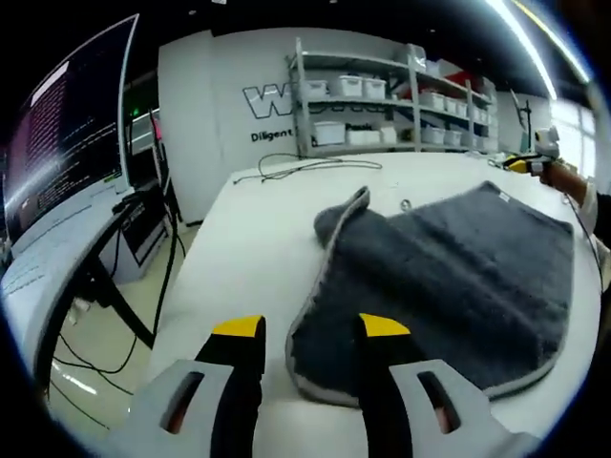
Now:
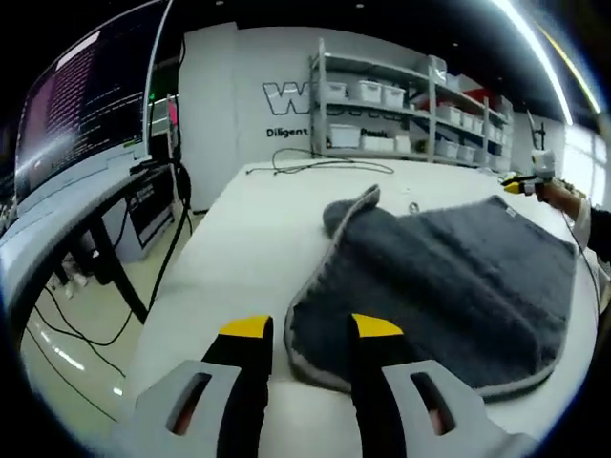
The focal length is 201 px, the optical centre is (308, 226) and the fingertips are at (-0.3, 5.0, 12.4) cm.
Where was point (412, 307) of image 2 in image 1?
[407, 313]
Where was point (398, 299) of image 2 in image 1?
[392, 305]
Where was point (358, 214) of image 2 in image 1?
[350, 221]
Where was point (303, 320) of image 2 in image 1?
[302, 346]
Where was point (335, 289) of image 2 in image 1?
[331, 304]
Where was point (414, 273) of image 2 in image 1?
[408, 278]
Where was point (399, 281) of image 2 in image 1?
[394, 287]
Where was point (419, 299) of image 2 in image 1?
[413, 304]
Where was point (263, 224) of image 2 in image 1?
[254, 239]
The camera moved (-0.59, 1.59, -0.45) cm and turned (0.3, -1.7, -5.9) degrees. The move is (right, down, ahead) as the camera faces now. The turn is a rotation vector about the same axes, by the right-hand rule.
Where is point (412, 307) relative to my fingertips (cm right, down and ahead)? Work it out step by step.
Same point in image 1: (407, 313)
Lens distortion: too large to triangulate
Depth by eye ≈ 14.0 cm
Right of the camera ≈ 8.6 cm
Down from the camera ≈ 6.7 cm
From the fingertips = (right, down, depth) − fingertips = (8.6, 6.7, 14.0) − (-0.3, 5.0, 12.4) = (8.9, 1.7, 1.6) cm
Is that point where the fingertips would close? no
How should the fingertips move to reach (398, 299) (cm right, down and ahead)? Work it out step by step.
Same point in image 1: (392, 305)
Lens distortion: too large to triangulate
Depth by eye ≈ 15.1 cm
Right of the camera ≈ 7.7 cm
Down from the camera ≈ 6.2 cm
From the fingertips = (right, down, depth) − fingertips = (7.7, 6.2, 15.1) − (-0.3, 5.0, 12.4) = (8.0, 1.2, 2.7) cm
Is that point where the fingertips would close? no
